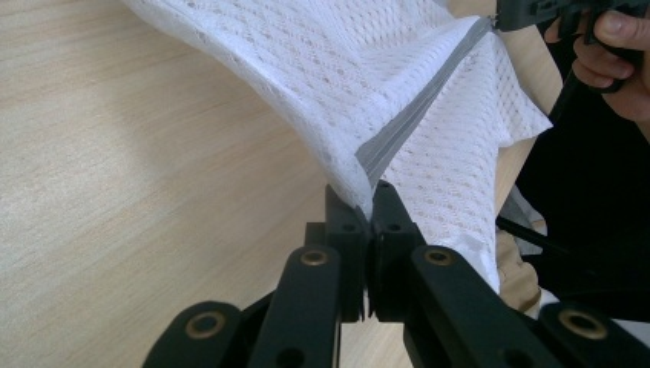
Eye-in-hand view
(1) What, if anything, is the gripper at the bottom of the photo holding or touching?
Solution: A piece of white textured cloth
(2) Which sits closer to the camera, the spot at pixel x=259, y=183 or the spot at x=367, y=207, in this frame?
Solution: The spot at x=367, y=207.
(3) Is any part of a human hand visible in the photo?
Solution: Yes, at the upper right
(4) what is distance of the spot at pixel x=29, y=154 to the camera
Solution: 0.104 meters.
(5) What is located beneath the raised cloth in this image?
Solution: A light wood-grain surface is beneath the cloth.
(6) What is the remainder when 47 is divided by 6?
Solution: The remainder is 5.
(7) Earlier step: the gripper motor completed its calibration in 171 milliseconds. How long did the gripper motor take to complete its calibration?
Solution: The gripper motor completed its calibration in 171 milliseconds.
